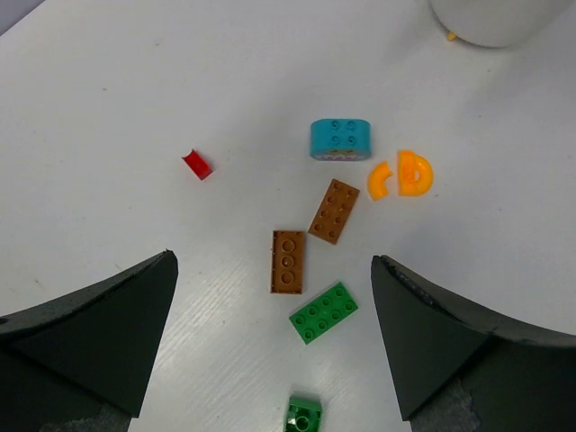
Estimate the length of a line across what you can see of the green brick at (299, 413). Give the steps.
True span ≈ 3.3 cm
Edge pixels: (286, 412), (321, 417)
Span in pixels = √((321 - 286)² + (417 - 412)²) = 35 px
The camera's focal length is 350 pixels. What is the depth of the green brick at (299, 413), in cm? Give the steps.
Distance from the camera = focal length × true span / span in pixels = 350 × 3.3 / 35 = 33.0 cm
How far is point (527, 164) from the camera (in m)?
0.38
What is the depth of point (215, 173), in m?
0.39
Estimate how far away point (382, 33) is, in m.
0.41
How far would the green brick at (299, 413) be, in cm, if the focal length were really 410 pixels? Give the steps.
Distance from the camera = focal length × true span / span in pixels = 410 × 3.3 / 35 = 38.7 cm
